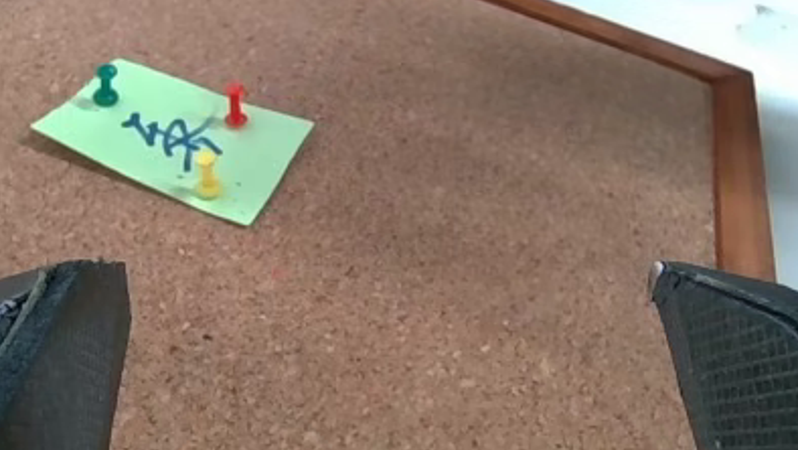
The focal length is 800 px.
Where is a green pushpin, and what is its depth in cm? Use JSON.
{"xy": [108, 94], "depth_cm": 25.7}
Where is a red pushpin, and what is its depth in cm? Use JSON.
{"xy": [233, 118], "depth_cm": 25.9}
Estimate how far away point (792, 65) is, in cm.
39.5
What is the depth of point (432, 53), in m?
0.32
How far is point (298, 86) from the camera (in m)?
0.28
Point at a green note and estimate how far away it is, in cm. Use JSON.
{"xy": [167, 118], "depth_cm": 25.7}
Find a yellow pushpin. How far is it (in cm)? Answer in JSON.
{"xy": [207, 189], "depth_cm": 23.3}
